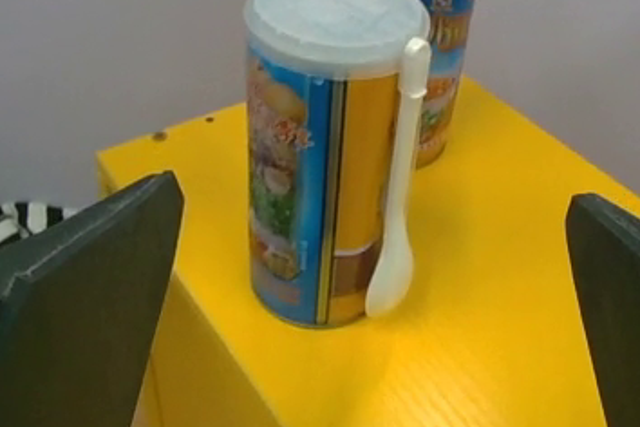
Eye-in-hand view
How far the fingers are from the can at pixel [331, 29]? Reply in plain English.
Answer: From the end effector fingertips to the can at pixel [331, 29] it is 10.1 cm.
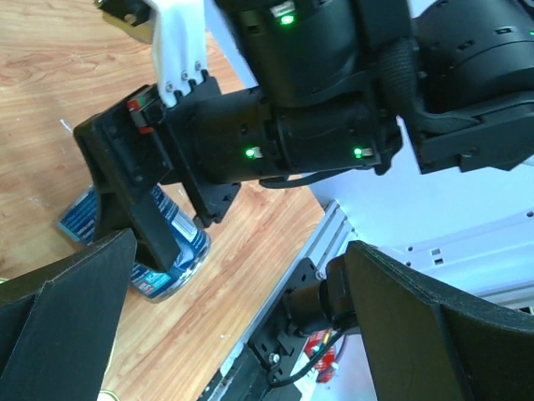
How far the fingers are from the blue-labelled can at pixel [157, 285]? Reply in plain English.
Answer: From the end effector fingertips to the blue-labelled can at pixel [157, 285] it is 17.7 cm.
